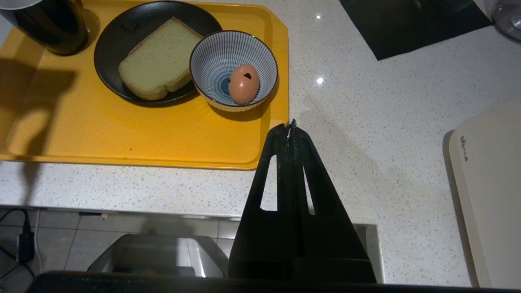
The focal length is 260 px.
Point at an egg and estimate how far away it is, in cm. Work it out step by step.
Pixel: (244, 83)
Endpoints: (243, 64), (243, 103)
Span in the image = 103 − 64 = 39 px
True span ≈ 5.2 cm
Distance from the camera = focal length × true span ÷ span in the image = 260 × 5.2 ÷ 39 = 34.7 cm
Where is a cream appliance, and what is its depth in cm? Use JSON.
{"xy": [488, 183], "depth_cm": 30.3}
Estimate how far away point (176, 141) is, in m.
0.376
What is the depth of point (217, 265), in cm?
89.1
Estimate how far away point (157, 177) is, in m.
0.362
